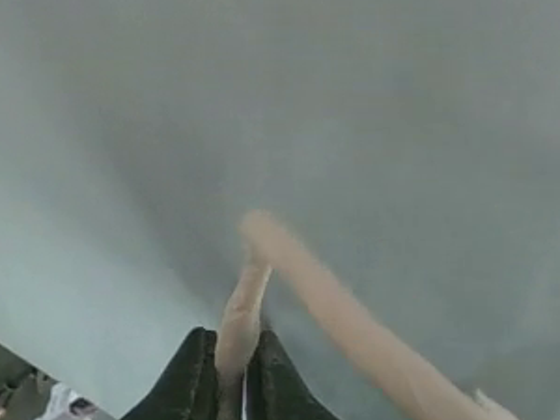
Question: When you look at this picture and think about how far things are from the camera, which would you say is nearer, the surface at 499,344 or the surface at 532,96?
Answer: surface at 532,96

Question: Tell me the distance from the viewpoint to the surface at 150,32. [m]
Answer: 0.118

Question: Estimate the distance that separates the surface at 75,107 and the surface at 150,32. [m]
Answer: 0.024

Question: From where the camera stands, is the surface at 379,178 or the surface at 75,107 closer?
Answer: surface at 379,178

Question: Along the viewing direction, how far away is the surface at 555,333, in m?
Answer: 0.115

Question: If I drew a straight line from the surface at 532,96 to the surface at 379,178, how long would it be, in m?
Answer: 0.025

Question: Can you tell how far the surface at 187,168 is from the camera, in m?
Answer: 0.130

